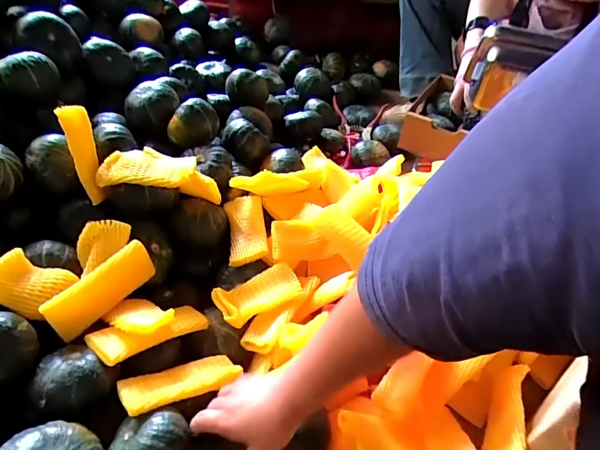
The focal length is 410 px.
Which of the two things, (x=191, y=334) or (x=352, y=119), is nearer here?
(x=191, y=334)

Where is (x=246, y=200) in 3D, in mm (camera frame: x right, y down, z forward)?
(-93, -43, 728)

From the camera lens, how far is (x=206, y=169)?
2.363 ft

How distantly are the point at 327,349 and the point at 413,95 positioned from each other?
948 millimetres

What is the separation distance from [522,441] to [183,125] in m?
0.693

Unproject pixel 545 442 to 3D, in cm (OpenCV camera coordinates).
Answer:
(28.1, 24.8, 47.3)

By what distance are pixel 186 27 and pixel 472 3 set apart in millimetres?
709

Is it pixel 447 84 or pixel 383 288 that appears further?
pixel 447 84

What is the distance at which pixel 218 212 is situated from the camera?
2.292 feet

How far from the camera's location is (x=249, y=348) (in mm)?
578

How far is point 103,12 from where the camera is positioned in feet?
3.426

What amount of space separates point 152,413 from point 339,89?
976 mm

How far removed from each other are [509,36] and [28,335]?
0.711 metres

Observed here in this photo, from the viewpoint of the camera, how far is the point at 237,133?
797 mm

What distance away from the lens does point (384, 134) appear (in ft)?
3.510

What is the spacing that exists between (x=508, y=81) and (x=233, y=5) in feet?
3.504

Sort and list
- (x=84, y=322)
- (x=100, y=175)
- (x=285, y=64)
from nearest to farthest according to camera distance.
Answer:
(x=84, y=322)
(x=100, y=175)
(x=285, y=64)

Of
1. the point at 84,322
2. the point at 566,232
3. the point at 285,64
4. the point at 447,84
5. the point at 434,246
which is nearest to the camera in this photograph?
the point at 566,232

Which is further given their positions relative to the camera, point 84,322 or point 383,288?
point 84,322

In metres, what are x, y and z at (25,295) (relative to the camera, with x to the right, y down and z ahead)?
(-0.332, 0.086, 0.503)

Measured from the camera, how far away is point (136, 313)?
0.519 metres

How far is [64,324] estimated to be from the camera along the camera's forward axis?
509 mm

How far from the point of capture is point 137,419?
0.455 metres
